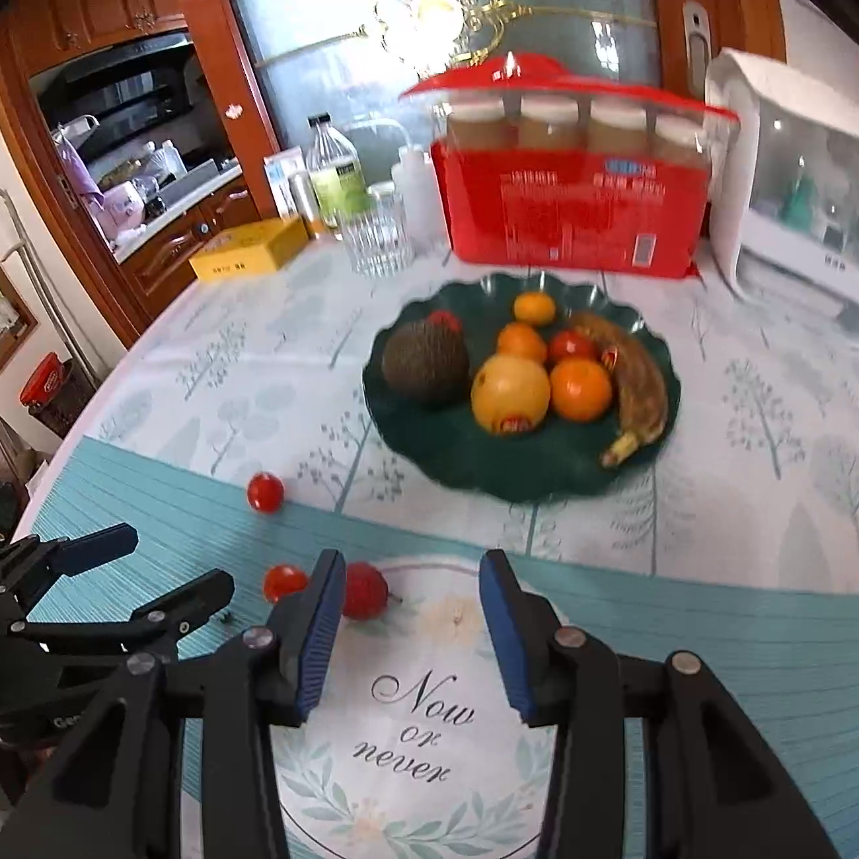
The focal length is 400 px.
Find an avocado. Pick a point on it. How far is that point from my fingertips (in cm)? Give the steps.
Where the fingertips would meet: pixel (415, 565), depth ≈ 12.9 cm
Avocado: pixel (423, 359), depth ≈ 25.9 cm
Forward = object depth − fingertip depth = 25.9 − 12.9 = 13.0 cm
Right of the fingertips ≈ 0.6 cm
Down from the fingertips ≈ -9.9 cm
Total distance = √(forward² + right² + down²) = √(13.0² + 0.6² + (-9.9)²) = 16.4 cm
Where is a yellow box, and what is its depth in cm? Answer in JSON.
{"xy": [250, 248], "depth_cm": 48.9}
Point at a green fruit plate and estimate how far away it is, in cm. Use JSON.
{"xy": [551, 463], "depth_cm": 25.1}
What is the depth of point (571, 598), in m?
0.21
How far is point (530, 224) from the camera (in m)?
0.35
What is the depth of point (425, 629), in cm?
21.4
